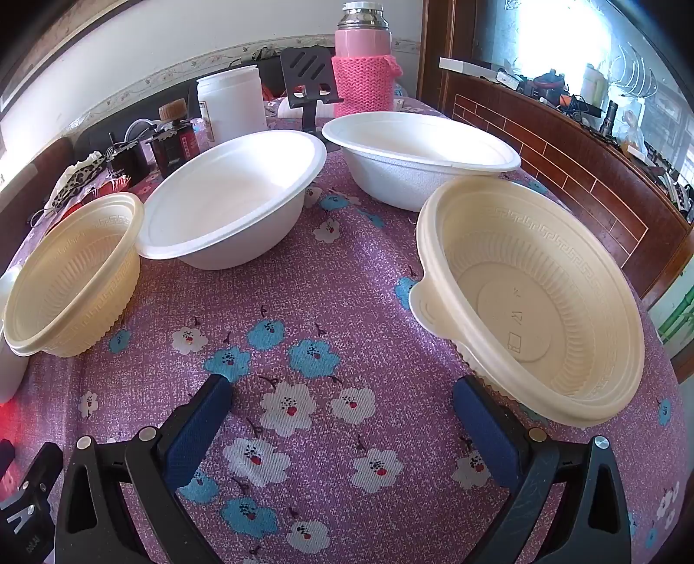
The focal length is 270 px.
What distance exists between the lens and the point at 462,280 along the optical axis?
0.147m

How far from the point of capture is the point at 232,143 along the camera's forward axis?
7.02 inches

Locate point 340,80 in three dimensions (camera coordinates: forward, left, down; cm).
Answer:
(24.3, 0.3, -26.4)

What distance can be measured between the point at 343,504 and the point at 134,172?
0.413m

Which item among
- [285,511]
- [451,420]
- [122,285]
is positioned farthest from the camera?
[122,285]

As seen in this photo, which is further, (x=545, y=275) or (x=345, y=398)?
(x=545, y=275)

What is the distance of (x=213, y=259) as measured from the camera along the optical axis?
0.132 meters

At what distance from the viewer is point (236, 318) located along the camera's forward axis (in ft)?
0.444

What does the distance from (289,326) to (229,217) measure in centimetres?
11.0

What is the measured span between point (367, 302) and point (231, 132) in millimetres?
295

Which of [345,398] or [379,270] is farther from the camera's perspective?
[379,270]

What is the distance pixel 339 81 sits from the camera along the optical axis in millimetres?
243

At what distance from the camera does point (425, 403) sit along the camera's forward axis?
0.110 m

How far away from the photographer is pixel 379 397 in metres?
0.112

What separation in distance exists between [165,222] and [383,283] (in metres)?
0.152

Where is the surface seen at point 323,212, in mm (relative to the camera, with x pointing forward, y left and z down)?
(188, 14, -64)

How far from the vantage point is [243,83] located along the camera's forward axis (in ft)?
0.753

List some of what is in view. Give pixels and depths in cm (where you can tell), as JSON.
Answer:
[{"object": "cream bowl", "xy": [534, 300], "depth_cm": 14.1}, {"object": "purple flowered cloth", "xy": [330, 304], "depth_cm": 14.1}, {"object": "wooden ledge", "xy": [564, 143]}, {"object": "pink flask", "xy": [365, 61]}, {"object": "white jar", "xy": [232, 102], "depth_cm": 23.9}, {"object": "black phone stand", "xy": [308, 83], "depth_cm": 22.7}]
